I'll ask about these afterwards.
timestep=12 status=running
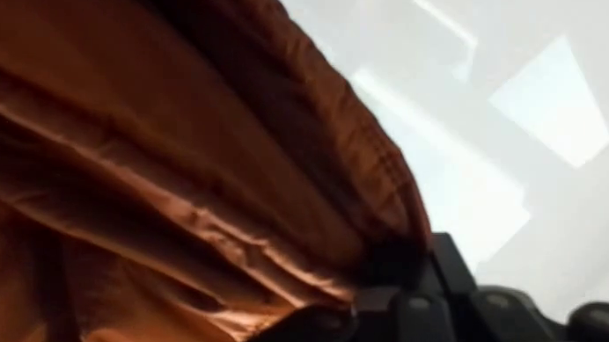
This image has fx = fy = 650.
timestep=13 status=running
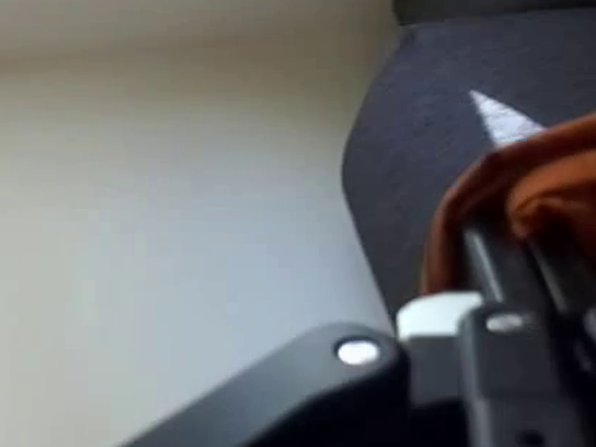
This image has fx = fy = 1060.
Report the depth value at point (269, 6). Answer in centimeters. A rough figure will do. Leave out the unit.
132
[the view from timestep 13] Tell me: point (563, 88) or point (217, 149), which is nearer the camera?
point (563, 88)
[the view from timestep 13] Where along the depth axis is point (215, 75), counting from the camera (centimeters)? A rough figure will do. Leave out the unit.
131
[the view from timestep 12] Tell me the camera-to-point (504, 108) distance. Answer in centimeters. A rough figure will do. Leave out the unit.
97
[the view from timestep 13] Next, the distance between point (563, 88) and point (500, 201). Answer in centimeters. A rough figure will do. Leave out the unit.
80
